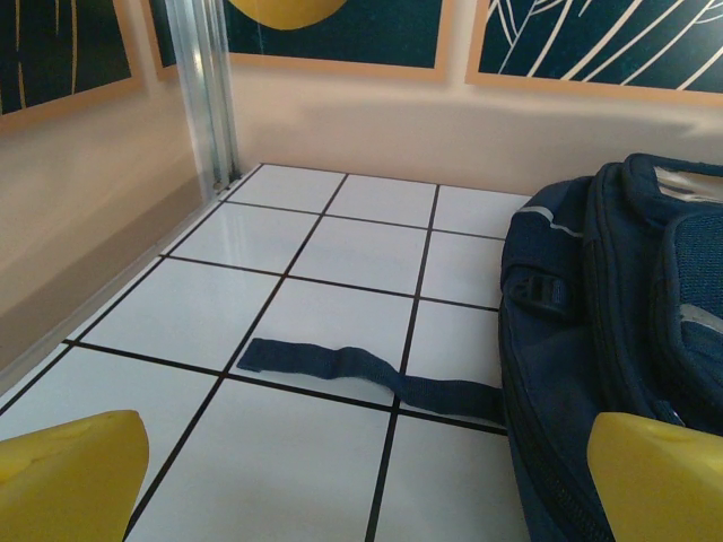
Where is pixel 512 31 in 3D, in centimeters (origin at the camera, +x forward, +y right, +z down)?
(39.8, 13.7, -21.8)

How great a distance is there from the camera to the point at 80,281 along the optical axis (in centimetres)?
36.0

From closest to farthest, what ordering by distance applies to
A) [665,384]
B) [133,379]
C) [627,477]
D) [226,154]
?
[627,477]
[665,384]
[133,379]
[226,154]

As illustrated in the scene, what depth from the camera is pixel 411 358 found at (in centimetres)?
27.1

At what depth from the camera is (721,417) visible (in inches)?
5.33

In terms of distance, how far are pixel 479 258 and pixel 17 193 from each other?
33.8 centimetres

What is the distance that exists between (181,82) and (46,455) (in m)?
0.461

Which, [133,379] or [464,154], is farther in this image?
[464,154]

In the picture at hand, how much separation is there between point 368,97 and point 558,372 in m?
0.353

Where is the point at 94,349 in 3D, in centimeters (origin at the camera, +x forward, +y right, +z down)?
(26.8, -16.0, 4.6)

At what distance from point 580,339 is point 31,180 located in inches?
14.19

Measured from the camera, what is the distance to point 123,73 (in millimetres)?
380

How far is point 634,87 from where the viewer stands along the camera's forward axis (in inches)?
15.67

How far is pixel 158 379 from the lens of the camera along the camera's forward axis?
9.88 inches

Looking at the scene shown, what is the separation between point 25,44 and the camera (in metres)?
0.296

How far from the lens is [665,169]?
1.136ft

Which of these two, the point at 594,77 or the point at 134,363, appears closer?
the point at 134,363
